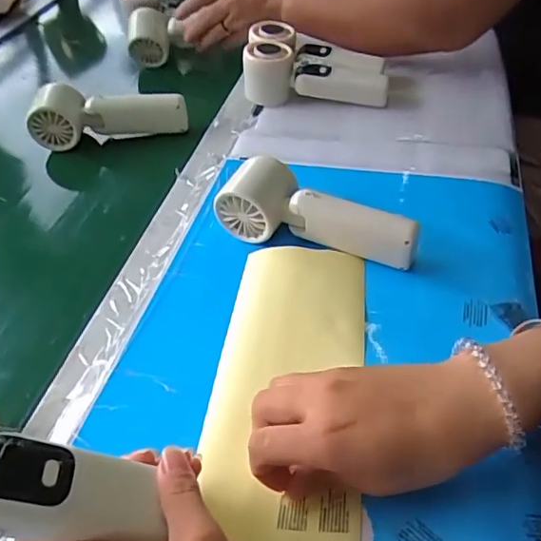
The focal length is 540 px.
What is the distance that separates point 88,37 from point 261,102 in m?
0.846

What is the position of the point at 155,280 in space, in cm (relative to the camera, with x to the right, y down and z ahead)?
(-9.2, 0.8, 45.2)

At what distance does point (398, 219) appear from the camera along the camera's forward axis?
0.408 metres

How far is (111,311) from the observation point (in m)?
0.438

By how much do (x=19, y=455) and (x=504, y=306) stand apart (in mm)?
323

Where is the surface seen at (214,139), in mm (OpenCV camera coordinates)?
(-60, -145, 609)

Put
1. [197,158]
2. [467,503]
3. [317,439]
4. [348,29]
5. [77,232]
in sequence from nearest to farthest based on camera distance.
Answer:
1. [317,439]
2. [467,503]
3. [77,232]
4. [197,158]
5. [348,29]

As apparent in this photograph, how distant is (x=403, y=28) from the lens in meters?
0.674

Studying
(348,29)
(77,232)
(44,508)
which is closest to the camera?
(44,508)

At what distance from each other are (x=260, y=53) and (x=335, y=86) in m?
0.090

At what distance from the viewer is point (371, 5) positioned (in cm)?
65.0

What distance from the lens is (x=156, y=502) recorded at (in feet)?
0.857

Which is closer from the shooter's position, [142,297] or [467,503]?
[467,503]

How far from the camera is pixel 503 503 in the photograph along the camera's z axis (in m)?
0.288

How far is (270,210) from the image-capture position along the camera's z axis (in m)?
0.444

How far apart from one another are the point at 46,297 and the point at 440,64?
53.6 centimetres

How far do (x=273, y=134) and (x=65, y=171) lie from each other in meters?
0.242

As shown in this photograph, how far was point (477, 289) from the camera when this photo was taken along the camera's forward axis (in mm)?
406

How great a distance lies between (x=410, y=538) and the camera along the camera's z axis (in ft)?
0.927

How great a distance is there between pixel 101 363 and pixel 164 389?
5.9cm

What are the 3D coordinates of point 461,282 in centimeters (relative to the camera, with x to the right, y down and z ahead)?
(15.0, 1.0, 41.1)

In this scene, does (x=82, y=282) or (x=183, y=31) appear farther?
(x=183, y=31)

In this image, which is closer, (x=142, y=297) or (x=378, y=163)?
(x=142, y=297)
